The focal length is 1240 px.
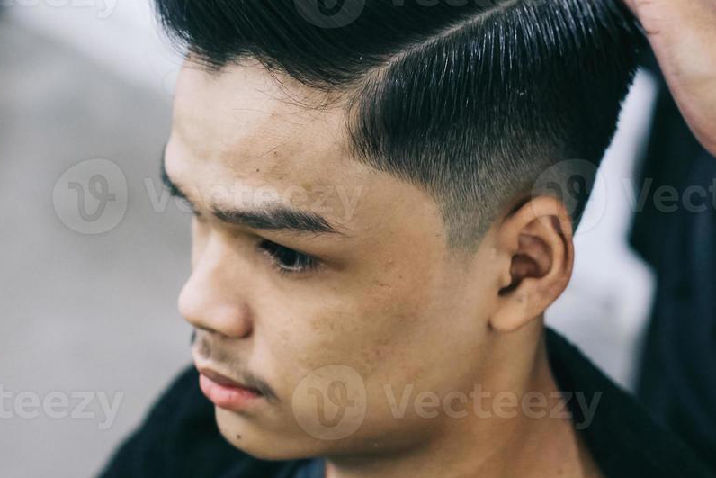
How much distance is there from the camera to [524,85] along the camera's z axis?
1.17m

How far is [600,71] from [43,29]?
13.3 ft

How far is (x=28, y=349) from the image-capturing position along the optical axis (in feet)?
11.1

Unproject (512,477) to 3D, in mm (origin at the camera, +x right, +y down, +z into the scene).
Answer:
(164, 254, 1323)

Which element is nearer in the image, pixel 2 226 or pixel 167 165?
pixel 167 165

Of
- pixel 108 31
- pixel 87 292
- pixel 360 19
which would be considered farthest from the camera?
pixel 108 31

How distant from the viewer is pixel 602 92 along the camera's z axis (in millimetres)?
1220

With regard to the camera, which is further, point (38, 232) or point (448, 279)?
point (38, 232)

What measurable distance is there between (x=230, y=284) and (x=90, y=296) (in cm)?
248

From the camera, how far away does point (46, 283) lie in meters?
3.62

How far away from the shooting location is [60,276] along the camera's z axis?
3649 mm

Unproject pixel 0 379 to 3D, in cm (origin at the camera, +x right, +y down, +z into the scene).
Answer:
(-93, 37, 328)

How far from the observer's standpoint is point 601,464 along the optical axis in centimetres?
132

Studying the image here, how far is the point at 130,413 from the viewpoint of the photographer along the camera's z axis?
3.17 m

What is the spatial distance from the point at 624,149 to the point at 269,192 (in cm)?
220

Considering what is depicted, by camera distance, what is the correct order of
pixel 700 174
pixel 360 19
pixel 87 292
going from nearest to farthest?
pixel 360 19, pixel 700 174, pixel 87 292

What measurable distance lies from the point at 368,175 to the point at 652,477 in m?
0.45

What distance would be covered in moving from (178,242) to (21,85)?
3.81 ft

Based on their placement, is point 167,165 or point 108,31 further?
point 108,31

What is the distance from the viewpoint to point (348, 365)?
1.19m

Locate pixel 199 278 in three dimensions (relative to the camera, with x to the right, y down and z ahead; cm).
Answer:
(-15, 4, 118)

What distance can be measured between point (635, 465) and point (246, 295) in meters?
0.45

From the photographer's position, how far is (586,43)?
1.19 m
